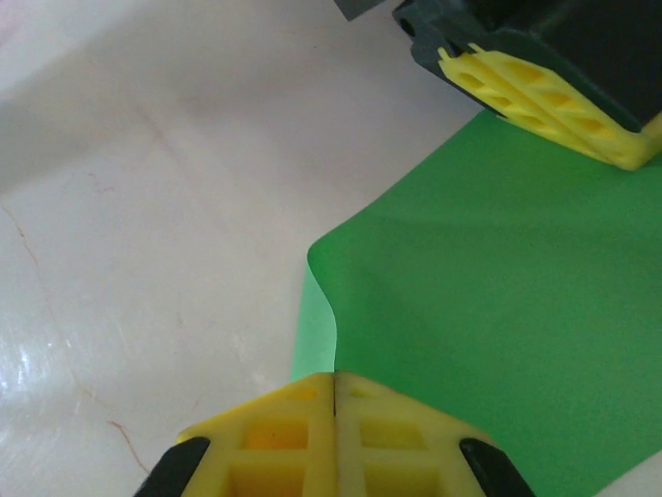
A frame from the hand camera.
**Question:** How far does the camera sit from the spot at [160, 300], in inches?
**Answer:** 6.5 in

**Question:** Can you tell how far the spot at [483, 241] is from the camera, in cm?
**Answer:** 12.4 cm

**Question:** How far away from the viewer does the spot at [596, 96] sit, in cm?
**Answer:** 7.5 cm

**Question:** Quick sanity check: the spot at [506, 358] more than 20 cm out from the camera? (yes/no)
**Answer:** no

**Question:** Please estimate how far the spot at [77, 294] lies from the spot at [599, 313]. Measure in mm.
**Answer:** 203 mm

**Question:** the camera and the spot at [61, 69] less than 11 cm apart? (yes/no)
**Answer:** no

